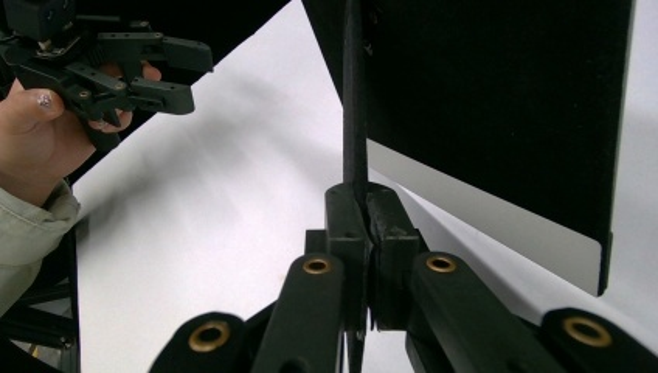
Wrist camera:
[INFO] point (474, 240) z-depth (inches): 7.3
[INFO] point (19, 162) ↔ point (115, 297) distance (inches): 5.4
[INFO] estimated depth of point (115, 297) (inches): 11.1
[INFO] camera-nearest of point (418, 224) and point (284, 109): point (418, 224)
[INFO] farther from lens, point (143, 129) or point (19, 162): point (143, 129)
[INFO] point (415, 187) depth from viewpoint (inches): 8.1
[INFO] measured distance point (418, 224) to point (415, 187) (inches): 0.9
